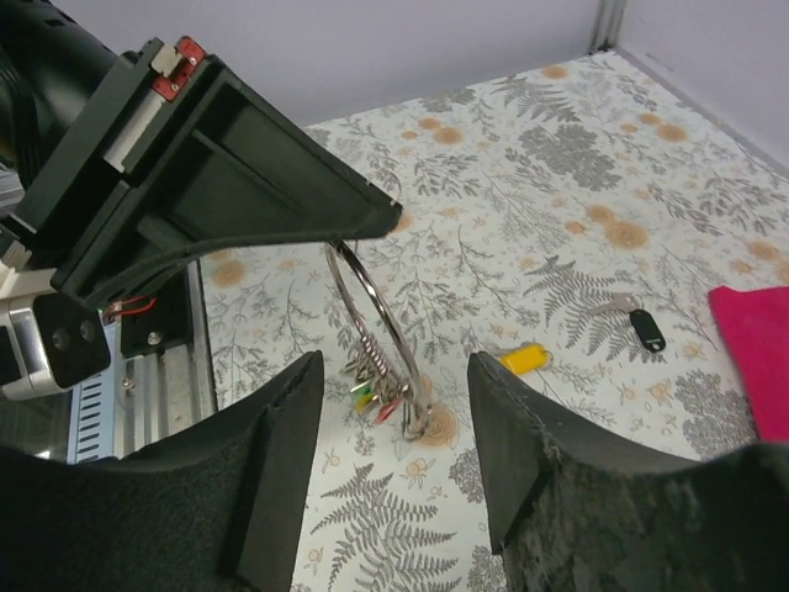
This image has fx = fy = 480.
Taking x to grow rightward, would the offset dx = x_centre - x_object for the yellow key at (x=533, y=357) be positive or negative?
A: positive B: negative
B
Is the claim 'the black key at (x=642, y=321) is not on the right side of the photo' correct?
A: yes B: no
B
